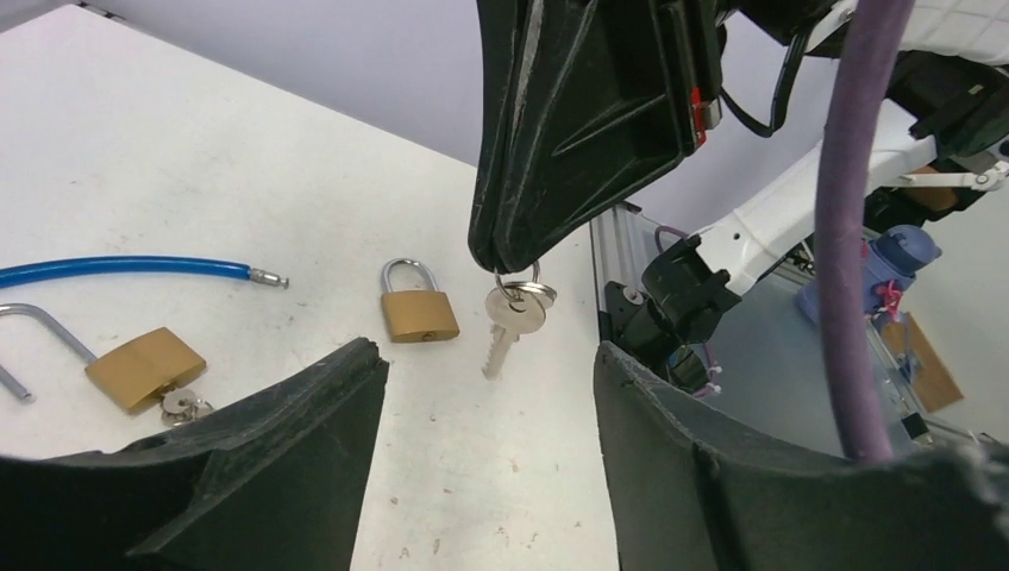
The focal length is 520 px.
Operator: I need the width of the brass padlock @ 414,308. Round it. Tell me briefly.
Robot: To grasp the brass padlock @ 414,308, the gripper must open about 6 centimeters.
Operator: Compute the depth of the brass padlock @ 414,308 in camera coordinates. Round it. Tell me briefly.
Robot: The z-distance from the camera to the brass padlock @ 414,308 is 49 centimeters.
